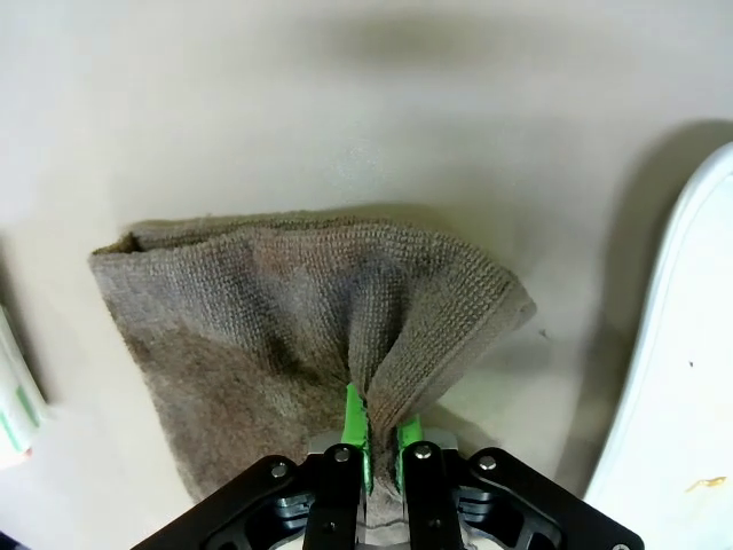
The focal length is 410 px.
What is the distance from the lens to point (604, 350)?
146 millimetres

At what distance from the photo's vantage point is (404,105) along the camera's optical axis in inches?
4.74

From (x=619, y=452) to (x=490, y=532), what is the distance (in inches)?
4.64

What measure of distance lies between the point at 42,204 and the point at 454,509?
19.7 centimetres

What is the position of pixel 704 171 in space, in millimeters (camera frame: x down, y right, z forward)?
(-34, 102, 93)

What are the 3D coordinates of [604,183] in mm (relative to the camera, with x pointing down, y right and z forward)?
(-33, 79, 122)

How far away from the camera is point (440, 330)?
11.6 cm

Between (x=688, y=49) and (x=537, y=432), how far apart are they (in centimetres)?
16.7

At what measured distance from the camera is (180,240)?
0.141m

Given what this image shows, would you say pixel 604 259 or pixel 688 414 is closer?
pixel 604 259

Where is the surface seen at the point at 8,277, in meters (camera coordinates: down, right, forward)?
(-0.003, -0.192, 0.165)

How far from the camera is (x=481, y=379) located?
0.515 ft

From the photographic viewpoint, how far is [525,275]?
0.138 m

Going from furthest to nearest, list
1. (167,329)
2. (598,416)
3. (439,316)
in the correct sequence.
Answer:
(598,416) > (167,329) > (439,316)

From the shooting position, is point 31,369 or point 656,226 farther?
point 31,369

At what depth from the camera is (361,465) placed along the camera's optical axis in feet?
0.316

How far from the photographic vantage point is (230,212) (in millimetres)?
140

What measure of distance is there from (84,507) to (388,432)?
0.310 metres

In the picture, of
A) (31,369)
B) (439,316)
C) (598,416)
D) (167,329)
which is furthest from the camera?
(31,369)

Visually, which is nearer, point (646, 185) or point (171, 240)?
point (646, 185)

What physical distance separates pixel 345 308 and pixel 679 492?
0.235 meters

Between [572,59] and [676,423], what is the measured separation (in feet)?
0.563

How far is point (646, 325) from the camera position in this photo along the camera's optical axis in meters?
0.115
